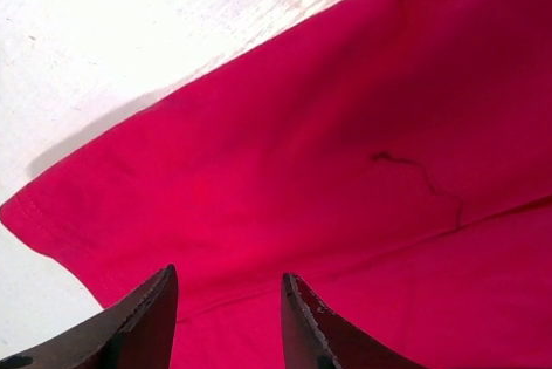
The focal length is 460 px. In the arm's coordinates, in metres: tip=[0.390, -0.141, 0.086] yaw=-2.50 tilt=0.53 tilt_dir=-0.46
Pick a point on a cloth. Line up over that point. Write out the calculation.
Cloth: at (400, 118)
Going straight down, the gripper lands at: (275, 205)
Offset right in the picture ≈ 0.050 m
Offset up in the picture ≈ 0.043 m
Picture right, in the arm's axes = (cos(yaw), sin(yaw)) = (cos(-2.50), sin(-2.50)) = (-0.801, -0.598)
Picture up, in the arm's axes = (-sin(yaw), cos(yaw)) = (0.598, -0.801)
Move = offset right × picture right + offset up × picture up = 0.050 × (-0.801, -0.598) + 0.043 × (0.598, -0.801) = (-0.014, -0.064) m
Target = tip + move = (0.390, -0.141) + (-0.014, -0.064) = (0.376, -0.205) m
Length of the move = √((-0.014)² + (-0.064)²) = 0.066 m
Lined up before moving (within 0.02 m)? 0.066 ≥ 0.02, so no
